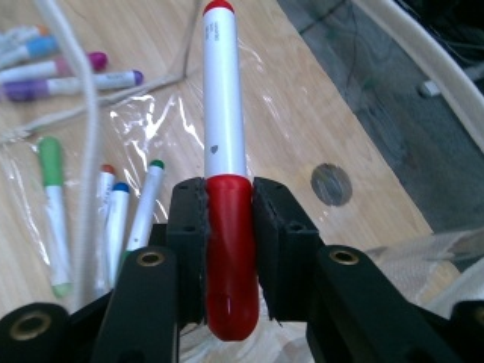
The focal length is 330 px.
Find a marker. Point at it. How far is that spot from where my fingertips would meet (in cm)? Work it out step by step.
Where the fingertips would meet: at (226, 201), depth ≈ 11.2 cm
Marker: at (50, 159), depth ≈ 28.1 cm
Ahead = object depth − fingertip depth = 28.1 − 11.2 = 16.9 cm
Right of the fingertips ≈ -13.7 cm
Down from the fingertips ≈ -2.6 cm
Total distance = √(ahead² + right² + down²) = √(16.9² + (-13.7)² + (-2.6)²) = 21.9 cm
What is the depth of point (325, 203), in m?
0.348
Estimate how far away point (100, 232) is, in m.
0.282
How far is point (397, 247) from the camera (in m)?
0.348
